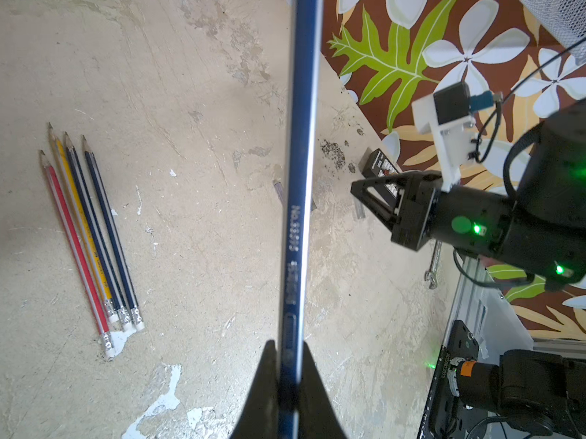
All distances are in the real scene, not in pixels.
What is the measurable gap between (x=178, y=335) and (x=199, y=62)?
33.3 cm

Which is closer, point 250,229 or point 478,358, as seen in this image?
point 250,229

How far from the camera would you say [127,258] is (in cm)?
23.4

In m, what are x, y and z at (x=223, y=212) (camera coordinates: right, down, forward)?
(-0.085, -0.009, 0.300)

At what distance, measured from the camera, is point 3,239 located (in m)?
0.192

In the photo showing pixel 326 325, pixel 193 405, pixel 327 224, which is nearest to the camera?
pixel 193 405

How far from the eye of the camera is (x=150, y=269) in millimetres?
242

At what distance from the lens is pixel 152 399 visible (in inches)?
8.47

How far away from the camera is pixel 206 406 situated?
0.235 m

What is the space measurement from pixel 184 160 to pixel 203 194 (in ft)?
0.144

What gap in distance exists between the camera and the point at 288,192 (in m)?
0.061

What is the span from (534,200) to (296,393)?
0.720 feet

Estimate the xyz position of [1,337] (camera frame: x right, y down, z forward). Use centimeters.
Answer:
(-21.8, 8.3, 17.7)

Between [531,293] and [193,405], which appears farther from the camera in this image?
[531,293]

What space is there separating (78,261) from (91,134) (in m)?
0.124

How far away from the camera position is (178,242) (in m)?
0.262

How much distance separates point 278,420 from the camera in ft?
0.231
